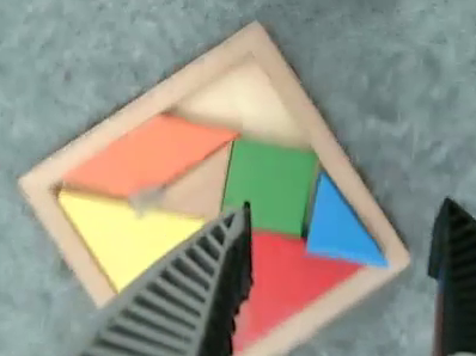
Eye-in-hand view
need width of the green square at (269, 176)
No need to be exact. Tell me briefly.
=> For the green square at (269, 176), the width is 3cm.
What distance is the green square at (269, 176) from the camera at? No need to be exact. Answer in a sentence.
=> The green square at (269, 176) lies at roughly 22cm from the camera.
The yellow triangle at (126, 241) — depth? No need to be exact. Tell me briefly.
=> The camera depth at the yellow triangle at (126, 241) is 23cm.
